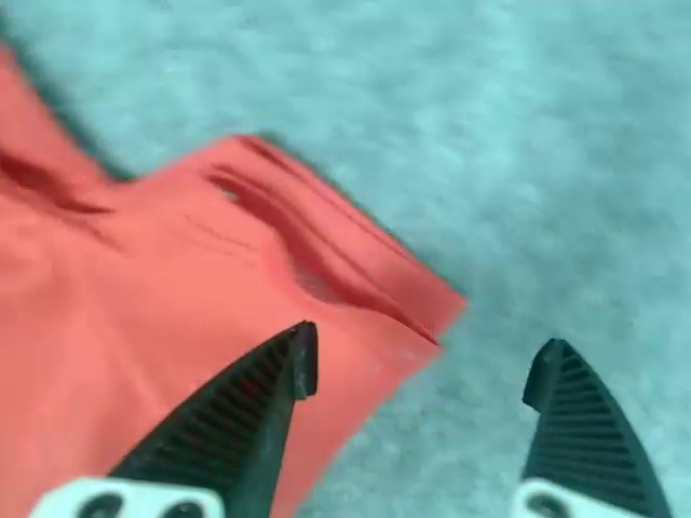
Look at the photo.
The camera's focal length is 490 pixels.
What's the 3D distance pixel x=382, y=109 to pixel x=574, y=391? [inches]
4.0
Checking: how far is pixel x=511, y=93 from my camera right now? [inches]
6.5
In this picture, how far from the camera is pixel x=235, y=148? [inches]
6.1
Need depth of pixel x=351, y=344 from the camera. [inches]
7.3
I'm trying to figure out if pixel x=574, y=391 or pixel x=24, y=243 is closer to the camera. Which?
pixel x=574, y=391
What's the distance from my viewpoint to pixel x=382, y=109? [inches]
6.3
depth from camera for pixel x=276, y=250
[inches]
6.6
